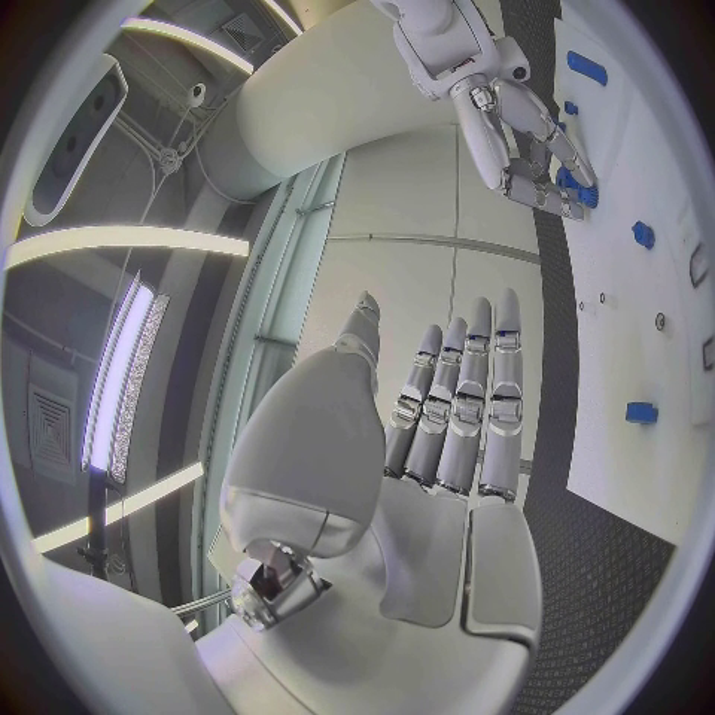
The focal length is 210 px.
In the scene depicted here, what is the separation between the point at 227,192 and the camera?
148.4cm

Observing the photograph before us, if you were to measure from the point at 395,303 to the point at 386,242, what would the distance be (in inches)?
13.36

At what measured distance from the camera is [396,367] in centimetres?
103.5

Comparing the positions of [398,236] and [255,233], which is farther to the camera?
[255,233]

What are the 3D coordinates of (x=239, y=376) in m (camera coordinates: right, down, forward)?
(-1.193, 0.110, 1.770)

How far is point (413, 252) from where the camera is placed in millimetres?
1078

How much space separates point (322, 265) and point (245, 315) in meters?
0.955

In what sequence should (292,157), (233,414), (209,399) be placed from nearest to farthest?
(292,157) → (209,399) → (233,414)

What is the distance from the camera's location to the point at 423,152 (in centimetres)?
112.7

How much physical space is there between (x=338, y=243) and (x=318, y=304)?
1.227ft

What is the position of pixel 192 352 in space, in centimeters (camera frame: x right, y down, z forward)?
(-158.1, -7.4, 152.0)

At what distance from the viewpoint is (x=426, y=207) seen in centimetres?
107.5

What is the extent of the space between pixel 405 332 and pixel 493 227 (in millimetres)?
717

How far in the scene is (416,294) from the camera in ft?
3.416

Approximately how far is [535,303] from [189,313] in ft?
8.481

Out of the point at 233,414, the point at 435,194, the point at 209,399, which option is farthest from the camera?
the point at 233,414

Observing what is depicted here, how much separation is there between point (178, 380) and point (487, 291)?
95.54 inches

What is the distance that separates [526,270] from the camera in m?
0.815

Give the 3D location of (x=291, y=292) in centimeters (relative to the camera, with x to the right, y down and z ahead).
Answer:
(-69.7, -55.2, 190.2)

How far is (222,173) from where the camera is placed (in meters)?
1.266

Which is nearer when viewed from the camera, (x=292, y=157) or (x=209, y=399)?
(x=292, y=157)

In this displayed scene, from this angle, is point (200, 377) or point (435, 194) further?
point (200, 377)

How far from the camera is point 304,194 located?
2.047m
